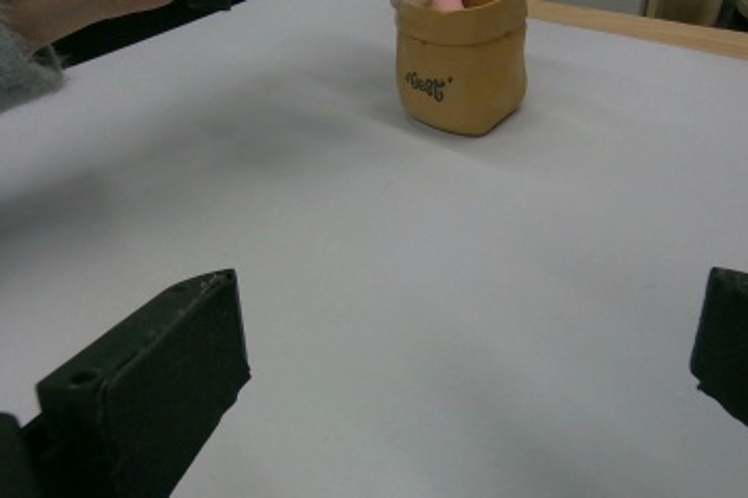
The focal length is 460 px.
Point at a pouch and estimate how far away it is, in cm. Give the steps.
Position in the image: (460, 64)
Opposite edges: (397, 68), (524, 68)
Apparent size = 524 - 397 = 127 px
Actual size ≈ 7.8 cm
Distance from the camera = focal length × actual size / apparent size = 460 × 7.8 / 127 = 28.3 cm
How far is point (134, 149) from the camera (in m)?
0.339
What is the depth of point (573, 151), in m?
0.267
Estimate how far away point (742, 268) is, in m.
0.192
